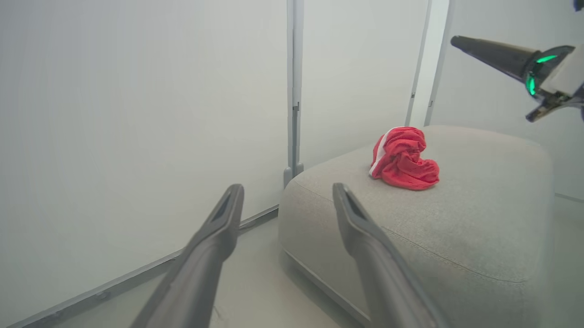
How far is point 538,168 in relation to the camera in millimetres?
592

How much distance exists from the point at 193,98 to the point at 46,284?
0.57 meters

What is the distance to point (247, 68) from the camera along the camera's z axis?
69.1 cm

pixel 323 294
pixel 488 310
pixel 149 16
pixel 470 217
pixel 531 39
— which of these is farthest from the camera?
pixel 531 39

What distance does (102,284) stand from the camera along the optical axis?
1.912 ft

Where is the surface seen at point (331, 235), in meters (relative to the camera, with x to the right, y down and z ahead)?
(0.091, 0.172, 0.492)

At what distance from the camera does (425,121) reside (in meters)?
1.27

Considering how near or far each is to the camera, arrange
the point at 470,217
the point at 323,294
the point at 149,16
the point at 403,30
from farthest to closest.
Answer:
the point at 403,30 > the point at 323,294 > the point at 149,16 > the point at 470,217

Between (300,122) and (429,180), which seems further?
(300,122)

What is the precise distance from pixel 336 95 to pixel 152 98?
74.6 cm

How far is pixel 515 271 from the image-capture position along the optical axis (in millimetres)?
309

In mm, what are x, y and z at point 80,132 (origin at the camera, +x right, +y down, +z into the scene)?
(-446, -55, 461)

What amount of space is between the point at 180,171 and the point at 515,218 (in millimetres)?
782

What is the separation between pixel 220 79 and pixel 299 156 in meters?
0.48

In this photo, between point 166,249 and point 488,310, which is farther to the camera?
point 166,249

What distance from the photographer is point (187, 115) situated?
2.006ft

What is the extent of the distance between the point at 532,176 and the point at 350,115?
28.69 inches

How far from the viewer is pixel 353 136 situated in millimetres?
1232

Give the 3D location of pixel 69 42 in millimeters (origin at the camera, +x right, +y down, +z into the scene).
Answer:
(-423, -222, 404)

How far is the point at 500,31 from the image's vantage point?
862mm

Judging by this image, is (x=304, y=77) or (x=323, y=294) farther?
(x=304, y=77)

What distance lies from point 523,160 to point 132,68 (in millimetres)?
1088

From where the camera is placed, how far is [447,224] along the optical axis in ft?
1.27
